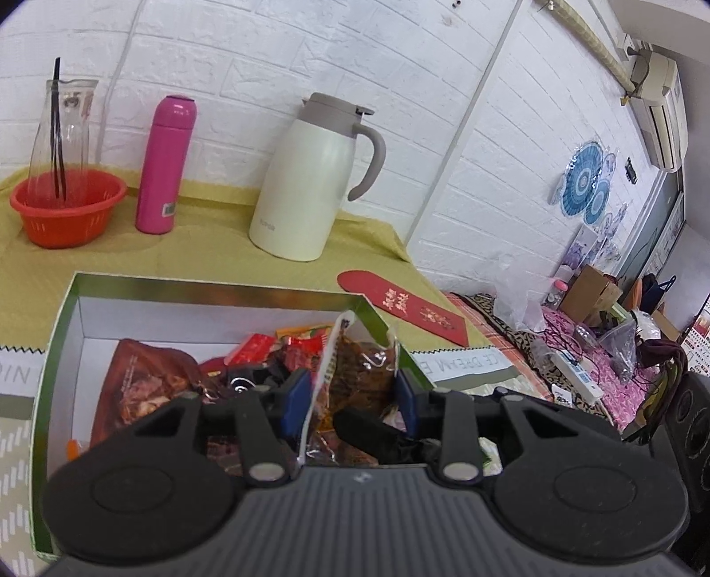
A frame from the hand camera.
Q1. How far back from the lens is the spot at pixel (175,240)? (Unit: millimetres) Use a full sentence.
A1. From the viewpoint of this photo, the spot at pixel (175,240) is 424 mm away.

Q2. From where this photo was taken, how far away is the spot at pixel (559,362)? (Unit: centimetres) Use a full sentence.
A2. The distance from the camera to the spot at pixel (559,362) is 78.4 cm.

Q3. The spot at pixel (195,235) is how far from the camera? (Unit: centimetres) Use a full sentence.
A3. The camera is separated from the spot at pixel (195,235) by 45.8 cm.

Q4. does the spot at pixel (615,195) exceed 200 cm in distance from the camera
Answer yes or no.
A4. no

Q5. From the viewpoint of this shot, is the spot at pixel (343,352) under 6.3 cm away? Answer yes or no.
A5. no

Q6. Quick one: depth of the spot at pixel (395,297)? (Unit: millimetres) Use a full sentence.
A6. The distance from the camera to the spot at pixel (395,297) is 542 mm.

